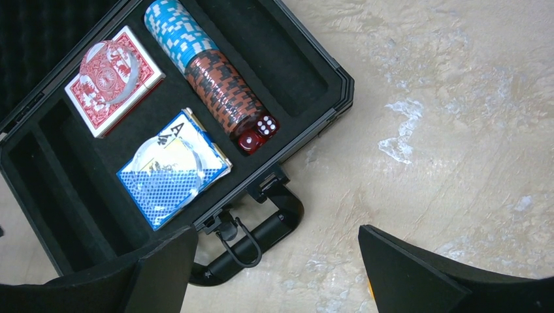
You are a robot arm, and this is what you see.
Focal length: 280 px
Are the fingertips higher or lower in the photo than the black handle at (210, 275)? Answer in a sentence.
The fingertips are higher in the photo.
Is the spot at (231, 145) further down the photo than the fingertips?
Nope.
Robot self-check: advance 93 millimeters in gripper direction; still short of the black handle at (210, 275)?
nope
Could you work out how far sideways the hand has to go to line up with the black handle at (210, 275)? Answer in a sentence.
That's 67 millimeters left.
